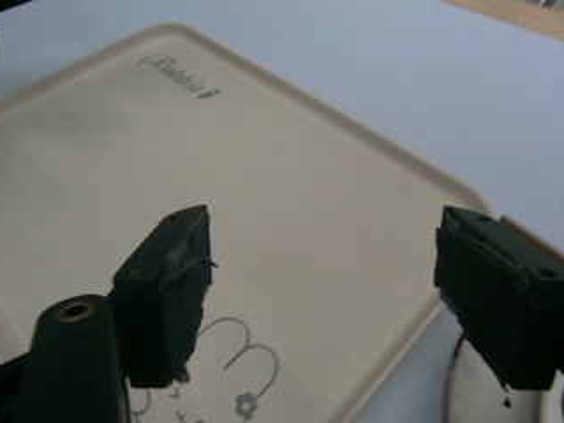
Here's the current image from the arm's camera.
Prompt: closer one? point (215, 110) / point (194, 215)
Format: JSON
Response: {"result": "point (194, 215)"}

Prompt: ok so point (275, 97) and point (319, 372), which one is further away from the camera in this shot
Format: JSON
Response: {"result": "point (275, 97)"}

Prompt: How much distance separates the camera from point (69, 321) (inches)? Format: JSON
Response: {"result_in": 2.6}

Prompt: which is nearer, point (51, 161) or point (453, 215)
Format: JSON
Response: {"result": "point (453, 215)"}

